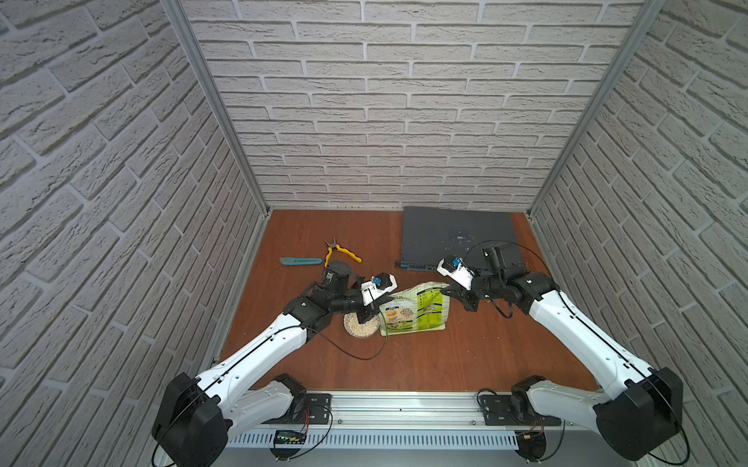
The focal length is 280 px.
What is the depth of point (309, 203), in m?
1.25
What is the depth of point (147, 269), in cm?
65.1
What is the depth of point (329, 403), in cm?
76.2
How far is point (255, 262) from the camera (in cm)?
107.0
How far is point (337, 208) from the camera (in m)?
1.27
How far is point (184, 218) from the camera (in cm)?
76.7
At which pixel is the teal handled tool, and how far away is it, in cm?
(285, 261), 104.7 cm
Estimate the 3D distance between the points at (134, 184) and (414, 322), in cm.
75.8
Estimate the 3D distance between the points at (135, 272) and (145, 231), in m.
0.09
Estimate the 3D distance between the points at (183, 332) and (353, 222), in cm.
67.5
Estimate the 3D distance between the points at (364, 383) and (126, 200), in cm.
72.2
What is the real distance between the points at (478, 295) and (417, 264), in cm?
35.9
